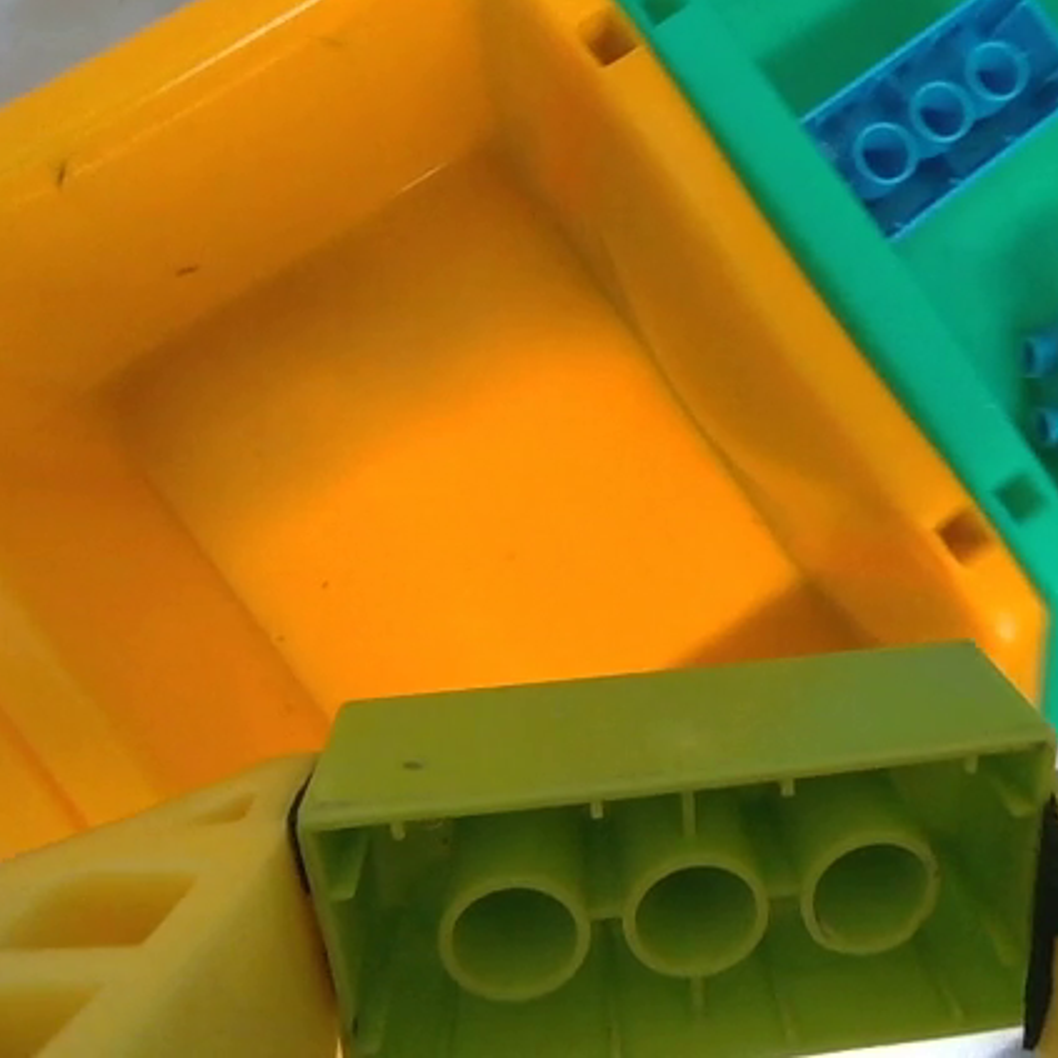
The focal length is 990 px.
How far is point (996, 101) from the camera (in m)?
0.21
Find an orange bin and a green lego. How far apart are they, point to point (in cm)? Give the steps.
Orange bin: at (358, 346), depth ≈ 20.5 cm
Green lego: at (759, 859), depth ≈ 8.9 cm
Offset in the image plane ≈ 9.6 cm
Depth offset = 20.5 − 8.9 = 11.6 cm
Total distance = √(offset in the image plane² + depth offset²) = √(9.6² + 11.6²) = 15.1 cm
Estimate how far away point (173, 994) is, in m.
0.06
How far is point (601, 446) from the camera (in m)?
0.21
